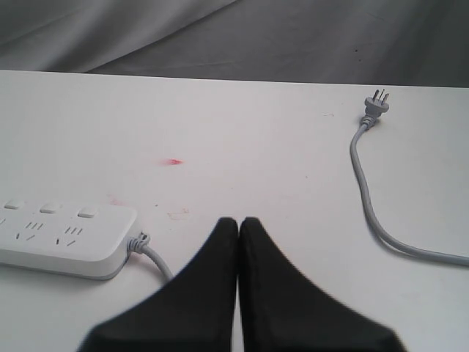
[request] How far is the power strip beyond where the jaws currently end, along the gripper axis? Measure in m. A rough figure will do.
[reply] about 0.18 m
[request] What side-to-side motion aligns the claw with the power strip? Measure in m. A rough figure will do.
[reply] left by 0.14 m
